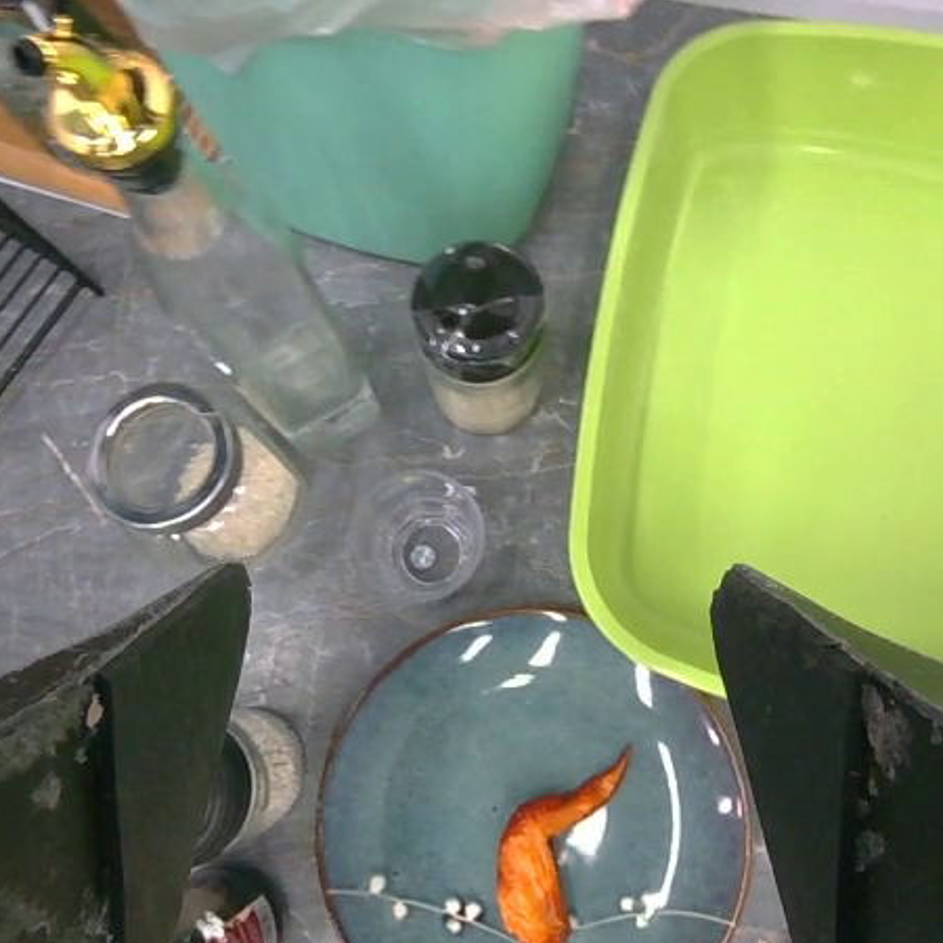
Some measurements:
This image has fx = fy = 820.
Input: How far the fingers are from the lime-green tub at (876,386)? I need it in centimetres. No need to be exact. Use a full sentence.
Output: The lime-green tub at (876,386) sits 40 cm from the gripper's fingertips.
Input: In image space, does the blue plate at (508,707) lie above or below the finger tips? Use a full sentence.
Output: In the 2D image, the blue plate at (508,707) is below the finger tips.
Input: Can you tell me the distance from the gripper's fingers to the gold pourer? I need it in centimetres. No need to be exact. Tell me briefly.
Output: Distance from the fingertips to the gold pourer: 17 cm.
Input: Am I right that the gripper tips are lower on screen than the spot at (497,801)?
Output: No.
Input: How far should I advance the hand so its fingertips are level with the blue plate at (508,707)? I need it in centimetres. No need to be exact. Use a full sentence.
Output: The approach depth from the fingertips to the blue plate is about 10 cm.
